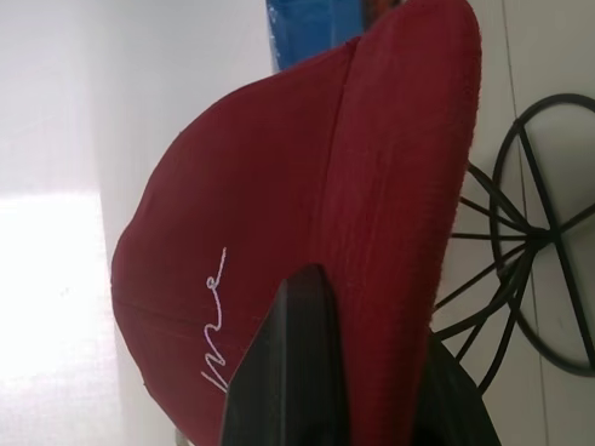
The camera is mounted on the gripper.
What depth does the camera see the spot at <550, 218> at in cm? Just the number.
23.3
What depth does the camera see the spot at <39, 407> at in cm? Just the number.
58.7
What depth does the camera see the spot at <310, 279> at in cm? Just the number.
8.4
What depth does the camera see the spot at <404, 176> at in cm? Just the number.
6.7
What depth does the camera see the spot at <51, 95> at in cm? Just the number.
55.2
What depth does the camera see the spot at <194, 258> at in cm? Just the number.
14.2
